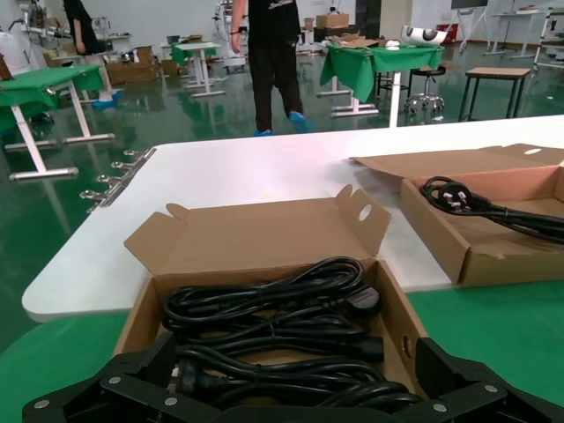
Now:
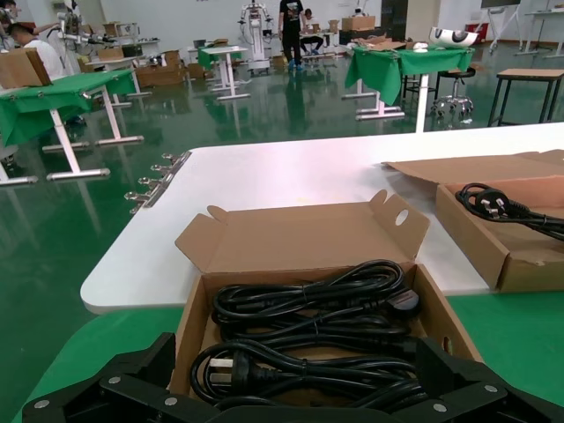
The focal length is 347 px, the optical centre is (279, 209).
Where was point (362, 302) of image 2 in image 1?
[321, 302]
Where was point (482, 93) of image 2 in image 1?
[453, 91]
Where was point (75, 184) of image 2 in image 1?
[41, 184]
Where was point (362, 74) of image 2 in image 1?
[336, 71]
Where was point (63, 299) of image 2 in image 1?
hidden
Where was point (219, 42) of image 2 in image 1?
[193, 38]
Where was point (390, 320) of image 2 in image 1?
[350, 319]
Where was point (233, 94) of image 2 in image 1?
[208, 91]
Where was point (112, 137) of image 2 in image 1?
[81, 134]
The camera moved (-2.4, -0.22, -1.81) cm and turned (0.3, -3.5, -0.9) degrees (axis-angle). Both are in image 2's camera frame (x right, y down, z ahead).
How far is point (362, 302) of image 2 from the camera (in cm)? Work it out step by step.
In image 1: (321, 302)
Lens distortion: small
Corrected for the turn = (321, 302) rotated by (-0.3, 3.5, 0.9) degrees = (341, 306)
Parallax in x = 341 - 362 = -21 px
Pixels from centre = 341 - 279 = 62 px
Depth = (focal length × move right - pixels from centre × move ahead) / parallax = (347 × (-2.4) - 62 × (-1.81)) / (-21) = (-832.8 - (-112.22)) / (-21) = -720.58 / (-21) = 34.3 cm
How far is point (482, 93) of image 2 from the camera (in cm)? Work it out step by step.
In image 1: (453, 91)
Lens distortion: small
Corrected for the turn = (453, 91) rotated by (-0.3, 3.5, 0.9) degrees = (482, 92)
Parallax in y = 92 - 93 = -1 px, too small to triangulate
Depth ≈ 402.1 cm
